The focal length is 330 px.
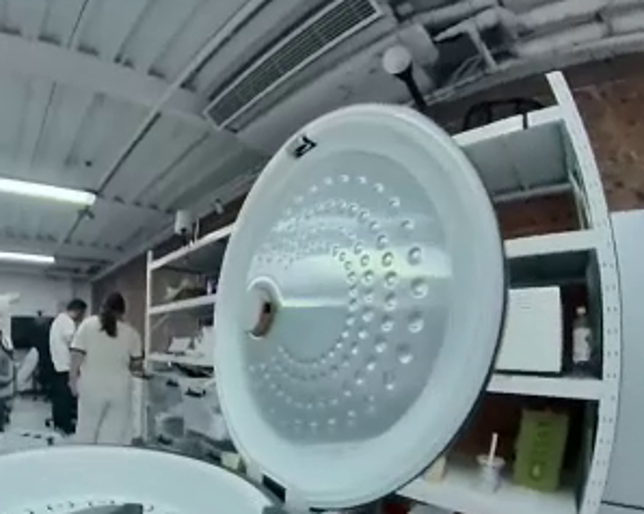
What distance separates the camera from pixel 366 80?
6.251ft

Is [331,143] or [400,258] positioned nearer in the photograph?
[400,258]

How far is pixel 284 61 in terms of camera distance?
1.796 metres

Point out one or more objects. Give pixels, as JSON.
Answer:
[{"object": "tray", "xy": [22, 497]}]

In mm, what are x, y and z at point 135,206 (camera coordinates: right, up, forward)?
(-2179, 724, 3598)

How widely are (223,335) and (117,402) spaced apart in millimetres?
2047

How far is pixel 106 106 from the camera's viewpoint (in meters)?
2.057

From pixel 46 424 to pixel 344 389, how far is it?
4.414 metres

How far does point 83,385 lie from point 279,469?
2.186 meters

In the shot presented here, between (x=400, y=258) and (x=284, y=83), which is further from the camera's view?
(x=284, y=83)

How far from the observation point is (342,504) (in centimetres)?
14.7

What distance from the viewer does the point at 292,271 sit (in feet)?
0.878

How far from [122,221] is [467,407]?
4.629 m

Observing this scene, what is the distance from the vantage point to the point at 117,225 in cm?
390.3

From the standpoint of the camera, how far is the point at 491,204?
0.150 m

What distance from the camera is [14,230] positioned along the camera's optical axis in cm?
330.0

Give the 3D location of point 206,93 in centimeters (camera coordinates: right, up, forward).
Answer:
(-73.5, 120.0, 223.9)

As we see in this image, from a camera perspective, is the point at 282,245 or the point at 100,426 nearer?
the point at 282,245
